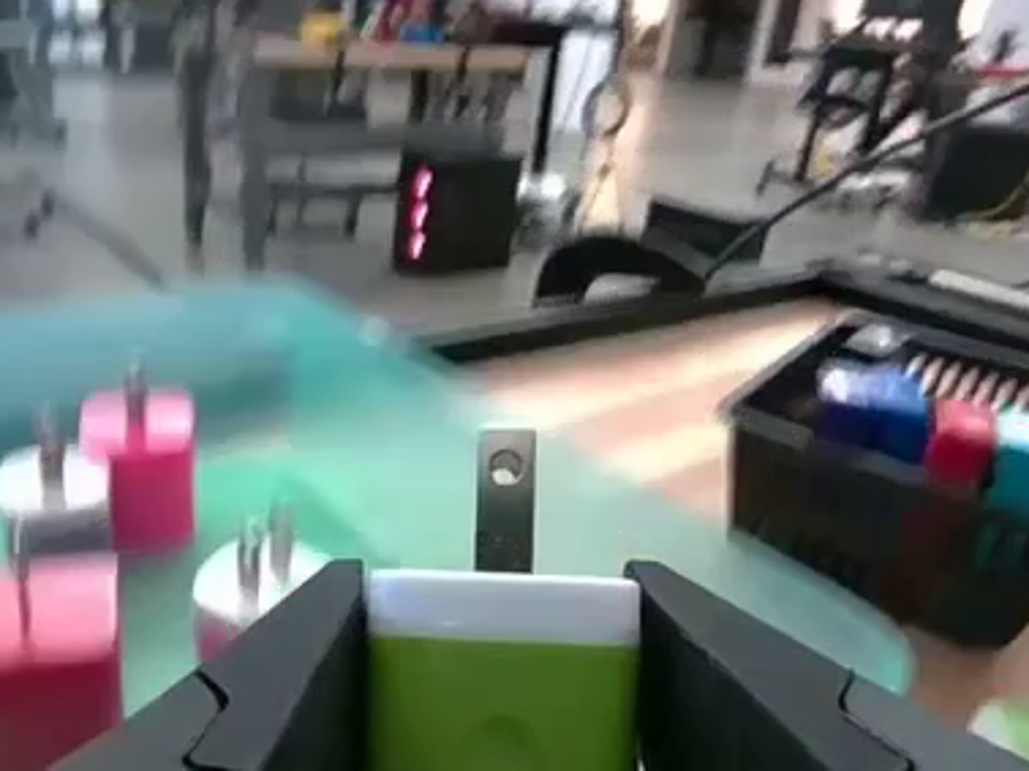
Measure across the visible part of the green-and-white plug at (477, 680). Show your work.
True size ≈ 2.6 cm
Edge pixels: (371, 677), (635, 685)
Size in the image = √((635 - 371)² + (685 - 677)²) = 264 px
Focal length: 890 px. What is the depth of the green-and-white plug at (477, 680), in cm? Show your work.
Depth = focal length · true size / size in the image = 890 · 2.6 / 264 = 8.8 cm
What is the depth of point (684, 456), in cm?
38.3
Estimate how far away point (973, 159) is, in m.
4.095
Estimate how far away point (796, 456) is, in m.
0.277
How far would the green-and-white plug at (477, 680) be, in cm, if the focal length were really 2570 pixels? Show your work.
Depth = focal length · true size / size in the image = 2570 · 2.6 / 264 = 25.3 cm
